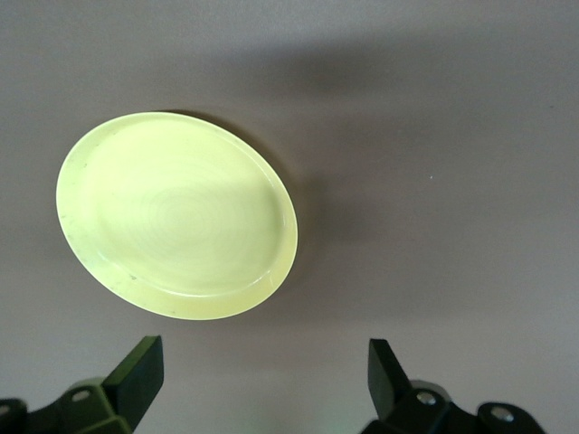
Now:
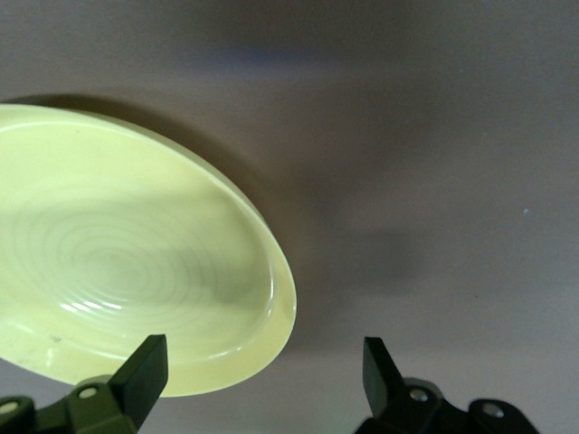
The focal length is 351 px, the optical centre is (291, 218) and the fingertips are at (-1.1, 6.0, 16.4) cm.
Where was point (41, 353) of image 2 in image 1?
[123, 285]
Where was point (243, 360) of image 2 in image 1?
[262, 287]
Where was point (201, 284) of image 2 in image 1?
[238, 236]
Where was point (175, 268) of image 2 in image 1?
[222, 225]
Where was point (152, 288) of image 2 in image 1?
[205, 241]
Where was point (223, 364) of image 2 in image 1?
[248, 292]
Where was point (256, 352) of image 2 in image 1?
[271, 279]
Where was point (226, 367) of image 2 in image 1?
[250, 294]
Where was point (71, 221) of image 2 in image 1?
[163, 190]
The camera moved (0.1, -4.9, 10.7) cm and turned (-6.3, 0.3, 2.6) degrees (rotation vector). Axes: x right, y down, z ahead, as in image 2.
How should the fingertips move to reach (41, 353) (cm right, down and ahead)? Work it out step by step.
Same point in image 1: (123, 285)
Lens distortion: small
Corrected for the turn = (123, 285) rotated by (6.3, -0.3, -2.6) degrees = (126, 253)
Shift in y = 253 - 353 = -100 px
Pixels from centre = 253 - 218 = 35 px
Depth = (focal length × move down - pixels from centre × move ahead) / shift = (351 × (-4.9) - 35 × 10.7) / (-100) = (-1719.9 - 374.5) / (-100) = -2094.4 / (-100) = 20.9 cm
Right of the camera ≈ -15.1 cm
Down from the camera ≈ 8.2 cm
Offset = (right, down, depth) - fingertips = (-15.1, 8.2, 20.9) - (-1.1, 6.0, 16.4) = (-14.0, 2.2, 4.5) cm
Between the fingers? no
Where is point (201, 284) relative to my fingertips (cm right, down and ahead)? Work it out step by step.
Same point in image 1: (238, 236)
Lens distortion: small
Corrected for the turn = (238, 236) rotated by (6.3, -0.3, -2.6) degrees = (236, 200)
Shift in y = 200 - 284 = -84 px
Pixels from centre = 200 - 218 = -18 px
Depth = (focal length × move down - pixels from centre × move ahead) / shift = (351 × (-4.9) - (-18) × 10.7) / (-84) = (-1719.9 - (-192.6)) / (-84) = -1527.3 / (-84) = 18.2 cm
Right of the camera = (x - centre x) × depth / focal length = (201 - 291) × 18.2 / 351 = -4.7 cm
Down from the camera = (y - centre y) × depth / focal length = (284 - 218) × 18.2 / 351 = 3.4 cm
Offset = (right, down, depth) - fingertips = (-4.7, 3.4, 18.2) - (-1.1, 6.0, 16.4) = (-3.6, -2.6, 1.8) cm
Between the fingers? no
